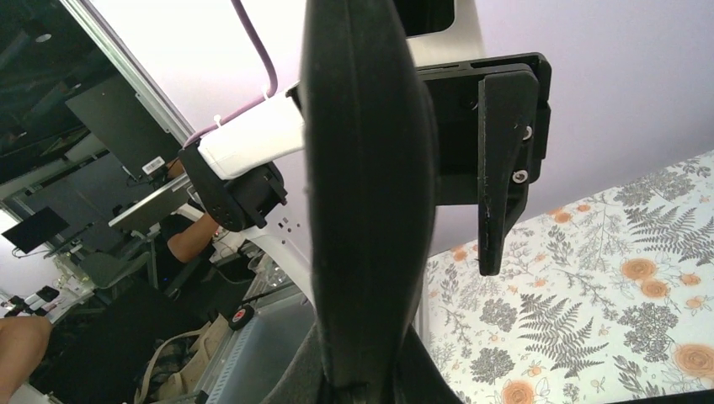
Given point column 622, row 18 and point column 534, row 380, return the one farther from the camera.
Point column 622, row 18
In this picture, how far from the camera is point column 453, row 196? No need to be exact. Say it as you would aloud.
Seven inches
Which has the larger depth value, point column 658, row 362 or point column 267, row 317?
Point column 267, row 317
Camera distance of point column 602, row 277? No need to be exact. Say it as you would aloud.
Twenty-one inches
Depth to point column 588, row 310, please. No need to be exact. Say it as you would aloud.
Twenty inches
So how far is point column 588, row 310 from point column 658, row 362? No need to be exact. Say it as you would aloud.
Four inches
